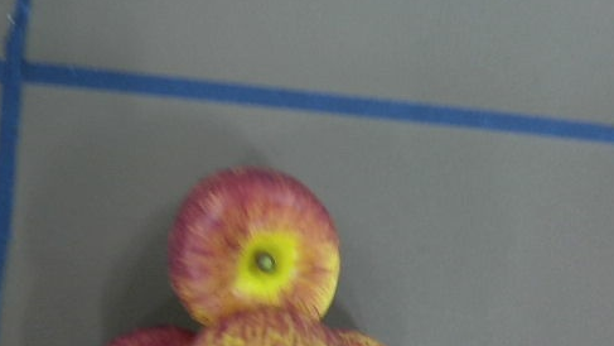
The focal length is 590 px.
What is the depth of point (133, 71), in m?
0.273
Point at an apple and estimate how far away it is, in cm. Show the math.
Pixel: (252, 234)
Endpoints: (169, 249), (338, 240)
Size in pixels = sqrt((338 - 169)^2 + (249 - 240)^2) = 169 px
Physical size: about 6.5 cm
Depth = focal length * physical size / size in pixels = 590 * 6.5 / 169 = 22.7 cm
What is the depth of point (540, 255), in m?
0.298
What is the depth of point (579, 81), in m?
0.304
